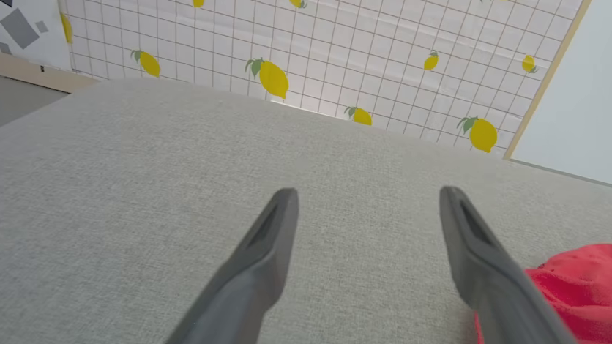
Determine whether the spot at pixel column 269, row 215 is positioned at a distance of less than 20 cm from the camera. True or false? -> True
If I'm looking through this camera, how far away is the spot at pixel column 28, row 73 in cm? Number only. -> 109.4
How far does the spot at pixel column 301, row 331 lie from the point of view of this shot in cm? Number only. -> 20.2
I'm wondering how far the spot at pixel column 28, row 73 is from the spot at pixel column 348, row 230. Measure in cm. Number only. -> 120.6
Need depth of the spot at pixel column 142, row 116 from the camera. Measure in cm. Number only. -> 37.9
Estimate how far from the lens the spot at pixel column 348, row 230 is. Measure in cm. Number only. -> 27.0
